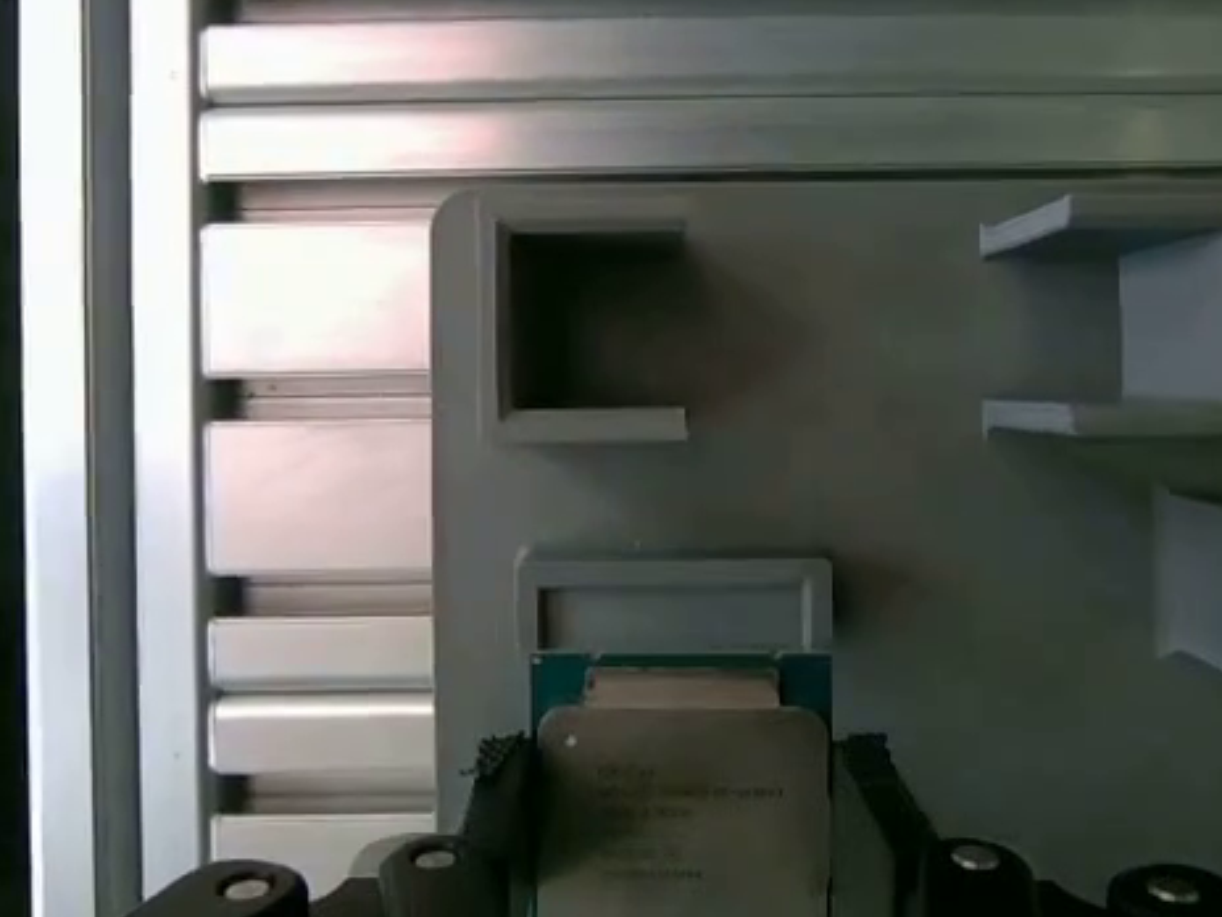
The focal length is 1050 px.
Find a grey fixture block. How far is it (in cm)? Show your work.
Pixel: (1186, 254)
Edges: (1124, 192), (1128, 435)
Size in the image = sqrt((1128 - 1124)^2 + (435 - 192)^2) = 243 px
True size: about 3.9 cm
Depth = focal length * true size / size in the image = 1050 * 3.9 / 243 = 16.9 cm
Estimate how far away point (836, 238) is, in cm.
20.5
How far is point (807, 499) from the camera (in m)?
0.204
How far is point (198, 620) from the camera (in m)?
0.211
